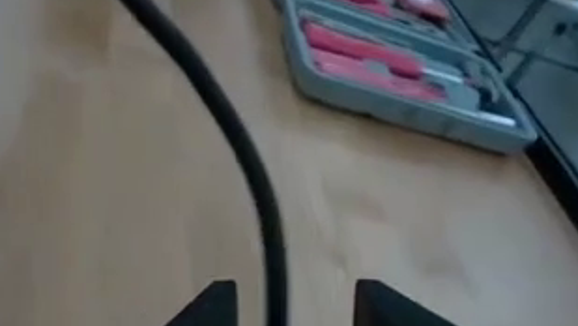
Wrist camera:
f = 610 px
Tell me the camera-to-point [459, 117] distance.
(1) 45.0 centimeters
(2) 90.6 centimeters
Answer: 1
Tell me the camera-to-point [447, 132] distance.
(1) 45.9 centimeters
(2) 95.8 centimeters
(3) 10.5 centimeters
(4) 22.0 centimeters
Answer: 1
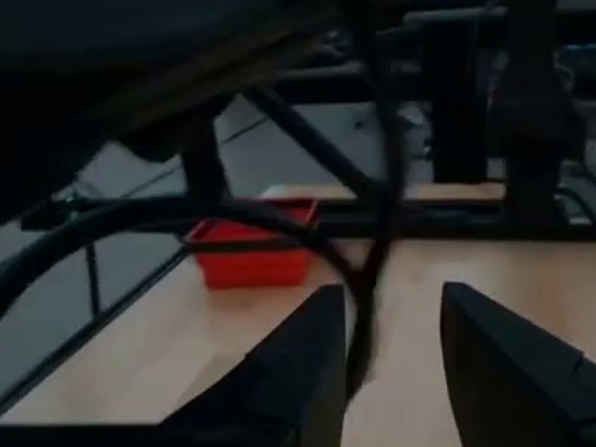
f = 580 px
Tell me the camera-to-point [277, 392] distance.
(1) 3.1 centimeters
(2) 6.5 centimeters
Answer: 2
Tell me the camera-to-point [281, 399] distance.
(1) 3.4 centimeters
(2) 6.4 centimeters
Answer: 2
